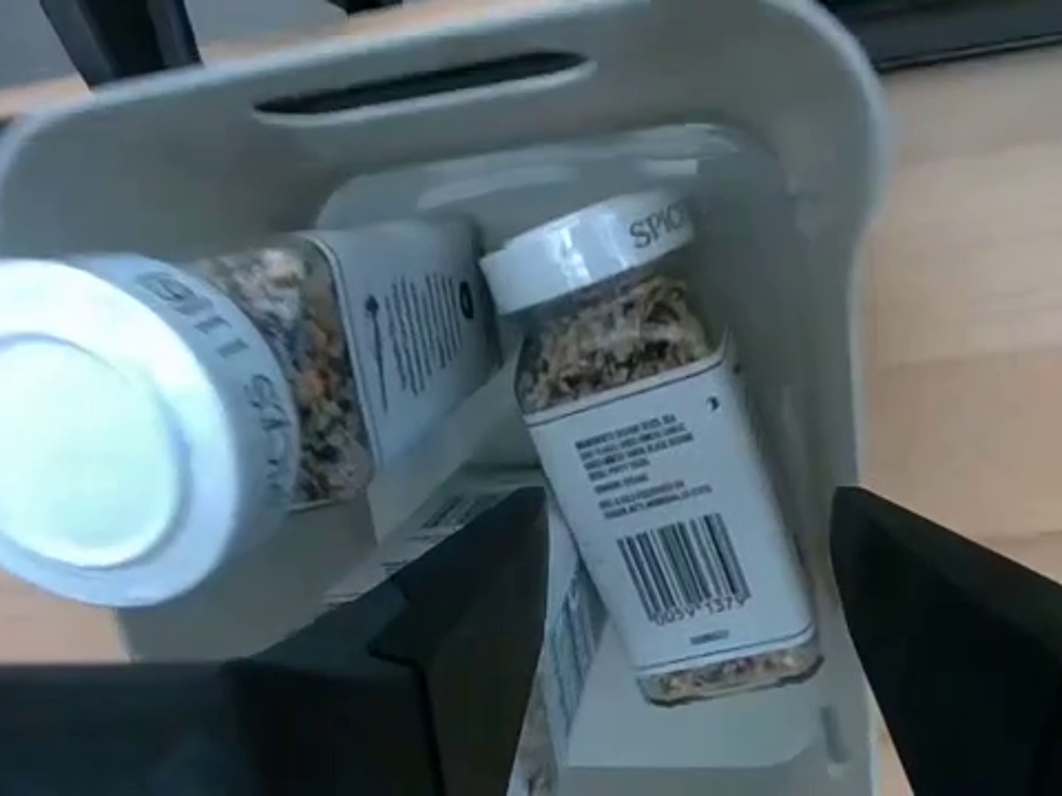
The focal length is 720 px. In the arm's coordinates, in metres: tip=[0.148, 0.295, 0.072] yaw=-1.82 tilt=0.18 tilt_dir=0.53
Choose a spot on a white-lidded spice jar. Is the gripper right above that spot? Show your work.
White-lidded spice jar: at (631, 401)
Going straight down, the gripper lands at: (693, 472)
Offset right in the image ≈ -0.012 m
Offset up in the image ≈ 0.014 m
Image right, in the arm's axes = (cos(yaw), sin(yaw)) = (cos(-1.82), sin(-1.82)) = (-0.247, -0.969)
Image up, in the arm's axes = (-sin(yaw), cos(yaw)) = (0.969, -0.247)
Move = offset right × image right + offset up × image up = -0.012 × (-0.247, -0.969) + 0.014 × (0.969, -0.247) = (0.017, 0.008) m
New position = tip + move = (0.148, 0.295) + (0.017, 0.008) = (0.165, 0.303) m
Length of the move = √(0.017² + 0.008²) = 0.019 m
Lined up (within 0.02 m)? 0.019 < 0.02, so yes
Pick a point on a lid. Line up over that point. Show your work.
Lid: at (602, 242)
Going straight down, the gripper lands at: (693, 472)
Offset right in the image ≈ -0.017 m
Offset up in the image ≈ 0.043 m
Image right, in the arm's axes = (cos(yaw), sin(yaw)) = (cos(-1.82), sin(-1.82)) = (-0.247, -0.969)
Image up, in the arm's axes = (-sin(yaw), cos(yaw)) = (0.969, -0.247)
Move = offset right × image right + offset up × image up = -0.017 × (-0.247, -0.969) + 0.043 × (0.969, -0.247) = (0.046, 0.006) m
New position = tip + move = (0.148, 0.295) + (0.046, 0.006) = (0.194, 0.301) m
Length of the move = √(0.046² + 0.006²) = 0.046 m
Lined up before the move (within 0.02 m)? 0.046 ≥ 0.02, so no
